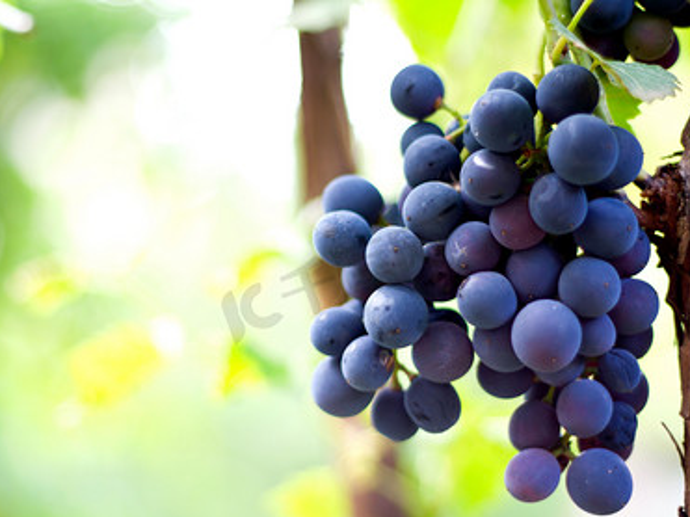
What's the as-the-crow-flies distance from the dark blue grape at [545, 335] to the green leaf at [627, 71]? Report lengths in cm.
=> 6.5
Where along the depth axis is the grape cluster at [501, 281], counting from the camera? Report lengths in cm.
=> 27.1
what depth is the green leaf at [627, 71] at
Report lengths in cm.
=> 27.8
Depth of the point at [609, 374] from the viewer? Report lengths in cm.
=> 28.7
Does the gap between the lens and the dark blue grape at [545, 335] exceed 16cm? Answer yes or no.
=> Yes
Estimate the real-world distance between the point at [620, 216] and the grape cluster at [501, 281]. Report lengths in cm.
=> 3.0
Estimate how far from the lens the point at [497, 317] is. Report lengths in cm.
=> 27.0
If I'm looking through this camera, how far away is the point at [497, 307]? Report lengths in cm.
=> 26.9
